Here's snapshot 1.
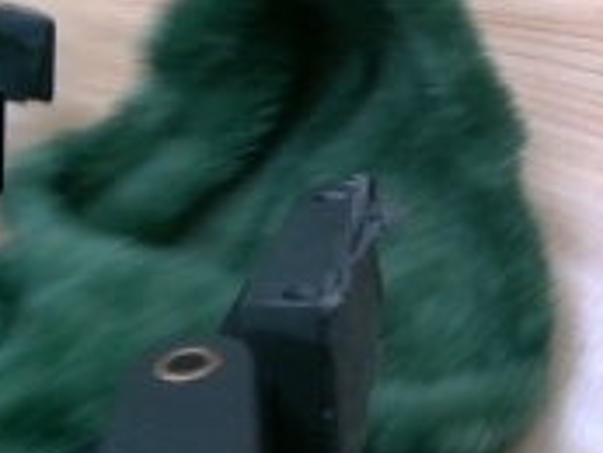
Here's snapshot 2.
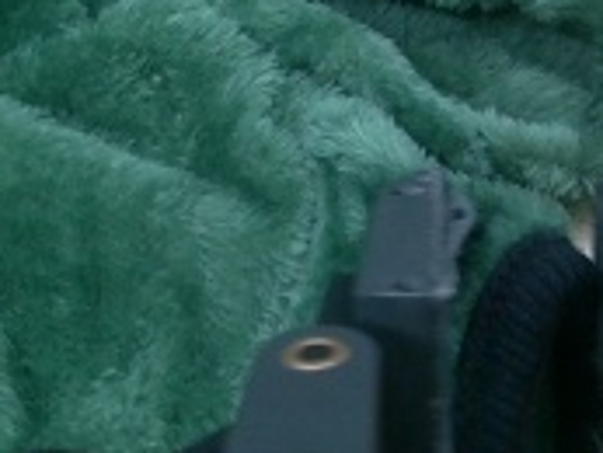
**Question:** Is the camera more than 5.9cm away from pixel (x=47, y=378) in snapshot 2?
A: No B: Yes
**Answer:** B: Yes

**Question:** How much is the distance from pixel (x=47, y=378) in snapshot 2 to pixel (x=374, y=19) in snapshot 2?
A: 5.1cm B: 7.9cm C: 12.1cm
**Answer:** B: 7.9cm

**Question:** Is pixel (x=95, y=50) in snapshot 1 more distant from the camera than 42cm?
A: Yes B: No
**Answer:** B: No

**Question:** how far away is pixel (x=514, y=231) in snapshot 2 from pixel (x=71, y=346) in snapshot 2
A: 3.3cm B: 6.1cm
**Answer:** B: 6.1cm

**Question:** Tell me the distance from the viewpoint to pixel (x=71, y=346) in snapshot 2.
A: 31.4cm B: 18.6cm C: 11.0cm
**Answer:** C: 11.0cm

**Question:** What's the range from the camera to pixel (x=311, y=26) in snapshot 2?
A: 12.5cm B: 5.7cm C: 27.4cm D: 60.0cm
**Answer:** A: 12.5cm

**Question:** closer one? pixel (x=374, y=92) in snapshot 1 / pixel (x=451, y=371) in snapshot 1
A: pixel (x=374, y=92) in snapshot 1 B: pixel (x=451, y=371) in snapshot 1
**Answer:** B: pixel (x=451, y=371) in snapshot 1

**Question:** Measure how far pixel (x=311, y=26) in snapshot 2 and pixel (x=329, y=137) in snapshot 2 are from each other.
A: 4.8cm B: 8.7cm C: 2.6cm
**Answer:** C: 2.6cm

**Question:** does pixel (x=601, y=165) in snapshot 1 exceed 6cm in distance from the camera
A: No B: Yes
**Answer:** B: Yes

